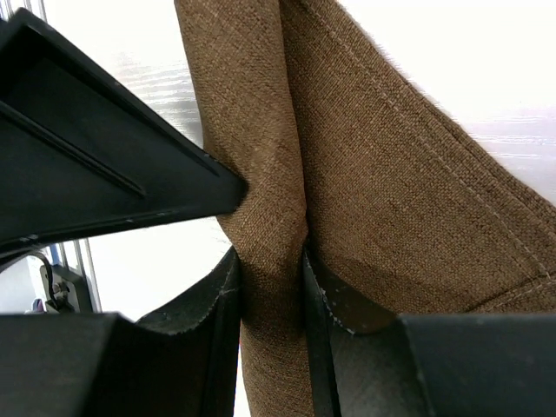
In this image, the depth of the surface at 233,117 is roughly 11.4 centimeters.
By my estimate, the rolled cloth at 261,157 is 11.6 centimeters from the camera.
Measured in 3D, the distance from the rolled cloth at 261,157 to the surface at 447,289 is 7.8 centimeters.
The surface at 34,242 appears at a camera distance of 9.4 centimeters.
The depth of the surface at 447,289 is 11.5 centimeters.
